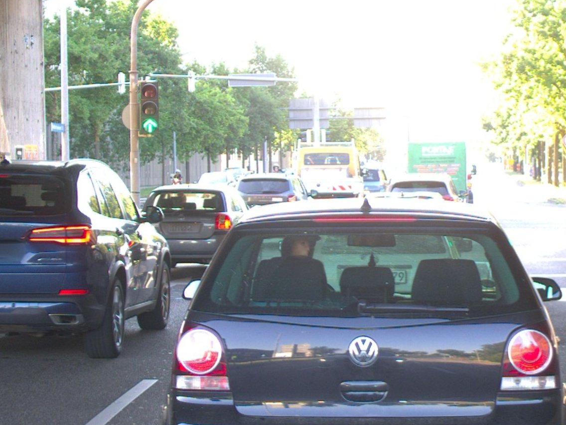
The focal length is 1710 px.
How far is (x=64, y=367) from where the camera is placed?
1442cm

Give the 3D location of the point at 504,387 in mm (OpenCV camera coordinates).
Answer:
(785, 613, 6027)

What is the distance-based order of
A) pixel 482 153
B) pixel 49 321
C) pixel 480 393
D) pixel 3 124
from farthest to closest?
pixel 482 153 → pixel 3 124 → pixel 49 321 → pixel 480 393

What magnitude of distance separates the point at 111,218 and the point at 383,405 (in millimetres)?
8823

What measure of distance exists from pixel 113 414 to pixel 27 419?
576 millimetres

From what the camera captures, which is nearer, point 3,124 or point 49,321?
point 49,321

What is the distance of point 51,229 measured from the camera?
1388cm

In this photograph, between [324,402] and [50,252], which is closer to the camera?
[324,402]

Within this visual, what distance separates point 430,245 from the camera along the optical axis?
629 cm

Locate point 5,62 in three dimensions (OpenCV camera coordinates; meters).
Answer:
(-4.35, -2.33, 26.84)

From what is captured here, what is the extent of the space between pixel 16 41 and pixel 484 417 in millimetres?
22348

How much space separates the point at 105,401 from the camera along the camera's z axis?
12.1 meters

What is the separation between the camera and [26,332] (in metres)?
14.1

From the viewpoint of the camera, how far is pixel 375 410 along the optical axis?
19.9ft

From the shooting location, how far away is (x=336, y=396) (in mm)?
6086

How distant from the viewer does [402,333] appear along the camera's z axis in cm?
607

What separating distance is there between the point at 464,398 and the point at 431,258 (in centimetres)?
54

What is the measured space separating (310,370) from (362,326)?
245 millimetres

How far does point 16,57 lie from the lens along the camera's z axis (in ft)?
90.3

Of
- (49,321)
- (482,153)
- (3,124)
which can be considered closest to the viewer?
(49,321)

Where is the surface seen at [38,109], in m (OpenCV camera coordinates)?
(-4.14, -1.72, 28.98)

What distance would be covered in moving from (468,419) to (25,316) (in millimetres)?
8118
